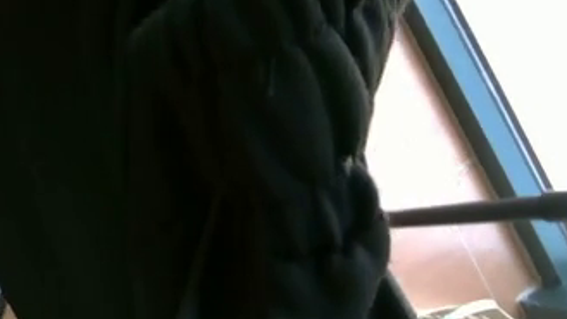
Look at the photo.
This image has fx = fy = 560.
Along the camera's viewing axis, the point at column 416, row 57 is 50.8 inches out.
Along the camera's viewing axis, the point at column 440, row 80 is 51.8 inches out.
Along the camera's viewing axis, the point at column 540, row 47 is 52.5 inches out.
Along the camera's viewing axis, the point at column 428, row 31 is 50.4 inches out.
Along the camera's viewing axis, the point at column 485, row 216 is 22.1 inches out.
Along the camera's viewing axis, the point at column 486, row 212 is 22.1 inches out.
